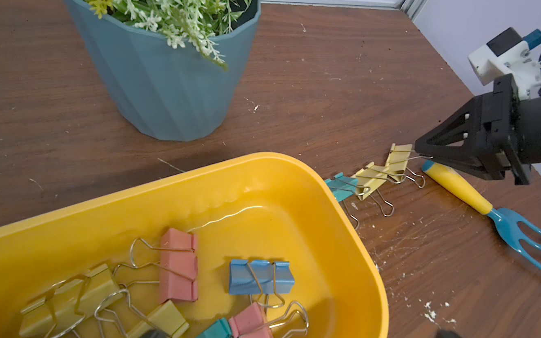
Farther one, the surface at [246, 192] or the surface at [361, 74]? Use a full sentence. Between the surface at [361, 74] and the surface at [246, 192], the one that lies farther from the camera is the surface at [361, 74].
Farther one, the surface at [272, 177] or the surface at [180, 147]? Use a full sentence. Between the surface at [180, 147] and the surface at [272, 177], the one that lies farther from the camera is the surface at [180, 147].
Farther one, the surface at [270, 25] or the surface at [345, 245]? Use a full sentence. Between the surface at [345, 245] and the surface at [270, 25], the one that lies farther from the camera is the surface at [270, 25].
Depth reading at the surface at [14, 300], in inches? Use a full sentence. The surface at [14, 300] has a depth from the camera of 7.4 in.
